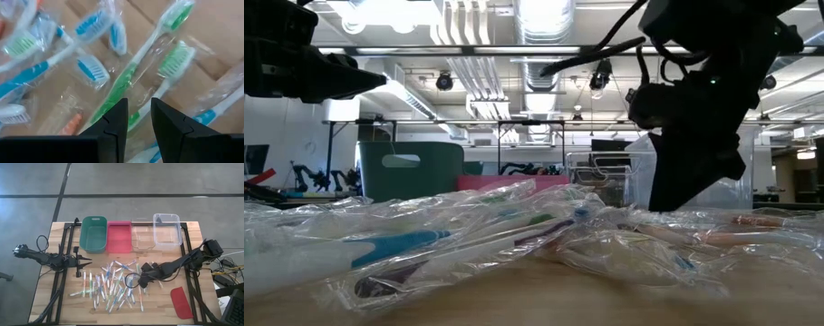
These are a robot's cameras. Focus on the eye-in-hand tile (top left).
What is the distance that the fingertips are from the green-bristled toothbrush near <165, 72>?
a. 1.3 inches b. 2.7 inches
a. 1.3 inches
